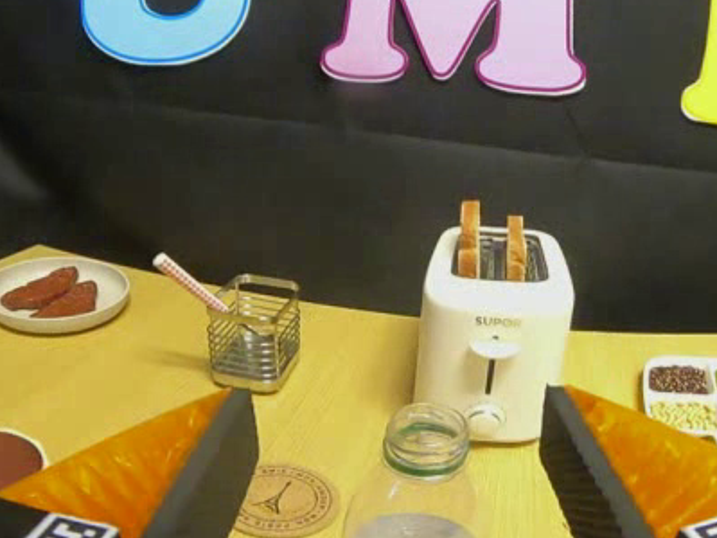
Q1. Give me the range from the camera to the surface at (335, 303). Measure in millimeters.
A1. 820 millimeters or so.

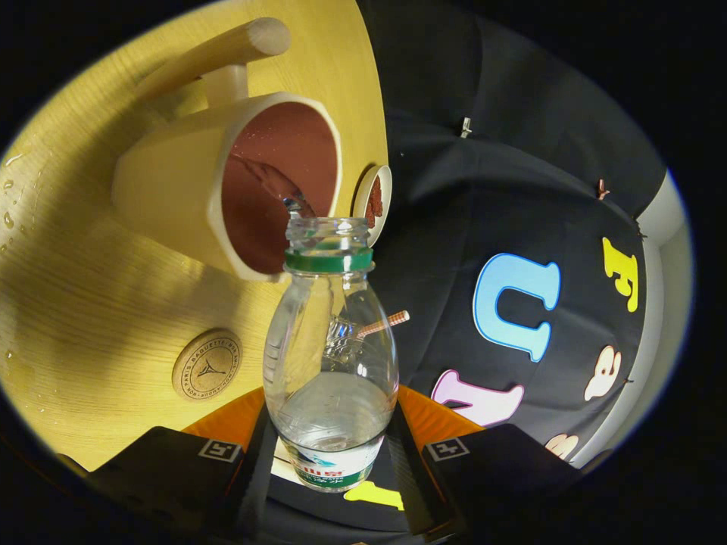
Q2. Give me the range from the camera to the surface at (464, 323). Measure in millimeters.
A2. 591 millimeters or so.

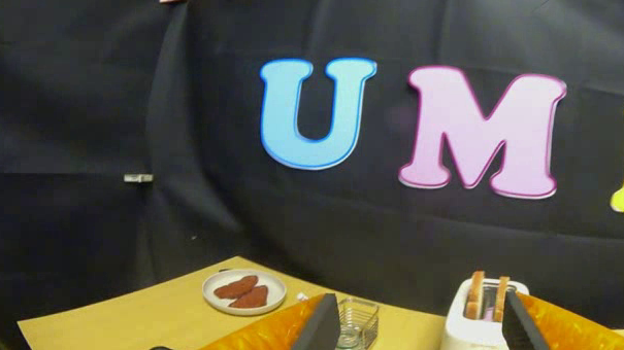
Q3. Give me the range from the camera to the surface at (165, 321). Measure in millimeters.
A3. 615 millimeters or so.

